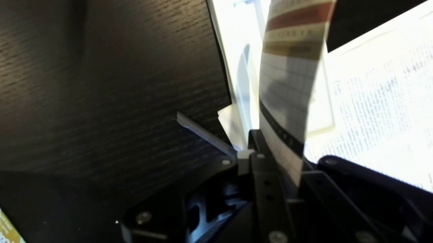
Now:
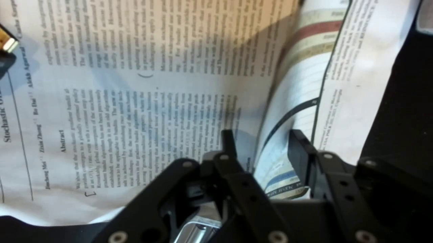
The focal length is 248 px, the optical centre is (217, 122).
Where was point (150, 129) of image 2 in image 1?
hidden
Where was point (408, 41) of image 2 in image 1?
out of view
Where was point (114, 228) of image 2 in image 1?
on the gripper
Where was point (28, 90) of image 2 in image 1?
hidden
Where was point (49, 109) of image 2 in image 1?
hidden
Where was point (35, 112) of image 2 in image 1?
hidden
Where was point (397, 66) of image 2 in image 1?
out of view
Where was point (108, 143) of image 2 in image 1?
hidden
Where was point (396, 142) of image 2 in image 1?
out of view
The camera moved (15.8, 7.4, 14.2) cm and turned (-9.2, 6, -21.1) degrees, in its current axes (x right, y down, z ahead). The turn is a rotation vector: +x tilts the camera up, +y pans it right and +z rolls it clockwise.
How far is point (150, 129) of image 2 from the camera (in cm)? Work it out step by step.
Same point in image 1: hidden, so can't triangulate
Depth by eye ~ 16.5 cm
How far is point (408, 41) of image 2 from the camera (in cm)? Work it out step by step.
Same point in image 1: out of view, so can't triangulate
Depth by eye ~ 16.8 cm
